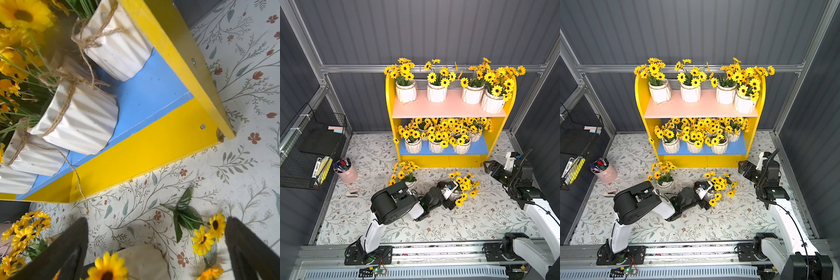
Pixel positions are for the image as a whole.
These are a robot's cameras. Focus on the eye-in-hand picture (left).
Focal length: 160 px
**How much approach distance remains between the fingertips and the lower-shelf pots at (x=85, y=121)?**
Measured along the approach axis, the fingertips are short of the lower-shelf pots at (x=85, y=121) by 113 millimeters.

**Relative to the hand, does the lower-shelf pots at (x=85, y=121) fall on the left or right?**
Compared with the jaws, the lower-shelf pots at (x=85, y=121) is off to the left.

